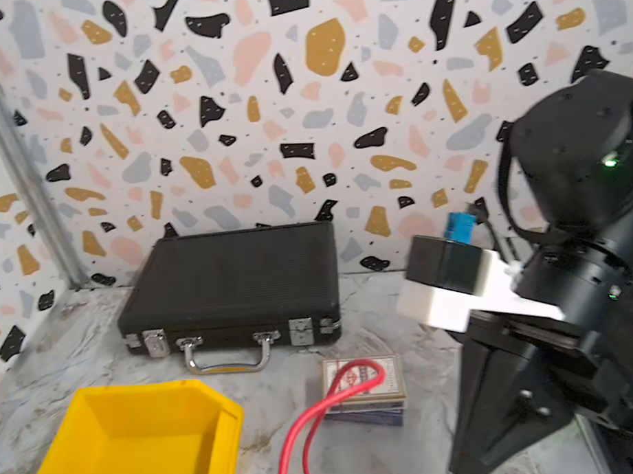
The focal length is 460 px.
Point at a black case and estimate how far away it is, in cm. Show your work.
Position in the image: (236, 277)
Edge pixels: (130, 296), (338, 282)
Size in pixels = sqrt((338 - 130)^2 + (296 - 282)^2) = 208 px
Physical size ≈ 29.1 cm
Distance = focal length * physical size / size in pixels = 460 * 29.1 / 208 = 64.4 cm
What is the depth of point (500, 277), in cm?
27.3
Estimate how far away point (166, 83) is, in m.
0.649
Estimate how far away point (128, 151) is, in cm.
71.0
